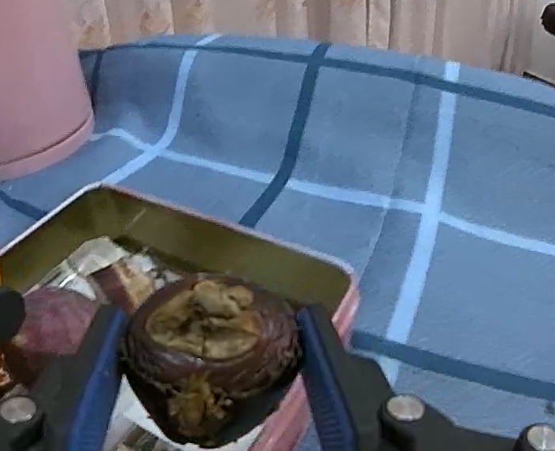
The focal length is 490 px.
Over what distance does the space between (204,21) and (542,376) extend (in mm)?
1117

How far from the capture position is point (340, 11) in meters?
1.294

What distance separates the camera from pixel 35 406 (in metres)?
0.073

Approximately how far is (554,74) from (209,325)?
2675mm

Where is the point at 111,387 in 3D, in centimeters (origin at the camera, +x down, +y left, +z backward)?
(3.6, 3.5, -9.7)

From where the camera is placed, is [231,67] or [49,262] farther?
[231,67]

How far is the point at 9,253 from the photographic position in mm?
201

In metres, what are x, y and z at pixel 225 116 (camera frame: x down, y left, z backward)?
(-0.083, 0.039, -0.360)

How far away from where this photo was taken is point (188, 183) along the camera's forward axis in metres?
0.327

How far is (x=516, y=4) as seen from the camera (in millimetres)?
1970

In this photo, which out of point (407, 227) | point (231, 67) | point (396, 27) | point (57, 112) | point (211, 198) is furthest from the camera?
point (396, 27)

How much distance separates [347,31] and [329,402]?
1.386 m

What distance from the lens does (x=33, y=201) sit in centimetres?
30.7

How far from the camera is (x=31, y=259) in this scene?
0.711 ft

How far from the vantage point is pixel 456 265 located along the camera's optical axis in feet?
0.844

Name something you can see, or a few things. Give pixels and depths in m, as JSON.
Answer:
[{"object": "dark mangosteen", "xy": [211, 353], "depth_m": 0.100}]

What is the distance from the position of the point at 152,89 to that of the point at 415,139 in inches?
8.66

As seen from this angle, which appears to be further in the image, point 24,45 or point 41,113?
point 41,113
